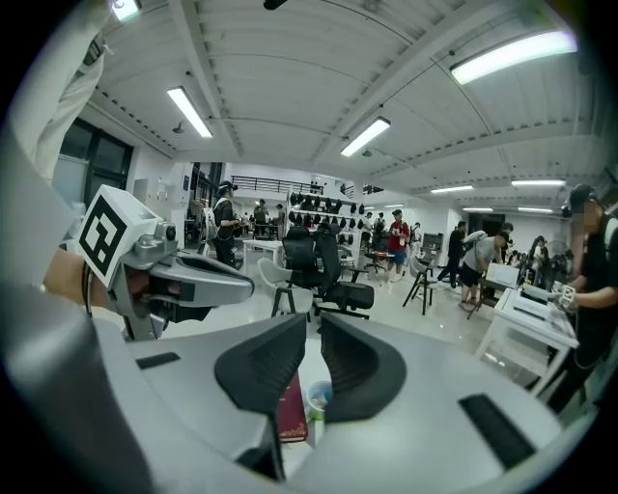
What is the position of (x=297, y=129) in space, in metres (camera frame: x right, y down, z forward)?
(-0.302, -2.104, 2.292)

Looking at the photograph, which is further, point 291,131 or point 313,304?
point 291,131

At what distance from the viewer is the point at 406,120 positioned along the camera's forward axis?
1582 millimetres

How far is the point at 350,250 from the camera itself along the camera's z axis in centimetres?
374.1

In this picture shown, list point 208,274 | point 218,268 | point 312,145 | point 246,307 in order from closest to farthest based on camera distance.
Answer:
point 208,274
point 218,268
point 246,307
point 312,145

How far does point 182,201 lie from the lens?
3.524 m

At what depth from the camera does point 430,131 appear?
1.641 m

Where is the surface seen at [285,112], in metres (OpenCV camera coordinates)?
(-0.453, -2.057, 1.809)

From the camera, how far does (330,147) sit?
255.2 cm

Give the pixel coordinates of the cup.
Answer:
(319, 396)

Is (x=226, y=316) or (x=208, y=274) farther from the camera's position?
(x=226, y=316)

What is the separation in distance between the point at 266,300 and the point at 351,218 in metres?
2.829

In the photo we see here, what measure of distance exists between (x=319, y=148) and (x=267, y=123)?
1316 millimetres

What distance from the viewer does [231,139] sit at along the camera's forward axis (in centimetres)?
227.1

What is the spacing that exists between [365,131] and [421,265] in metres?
2.208

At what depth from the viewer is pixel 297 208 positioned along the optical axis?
330.4 centimetres

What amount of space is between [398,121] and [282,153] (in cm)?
273.8

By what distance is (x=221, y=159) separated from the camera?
3096 millimetres
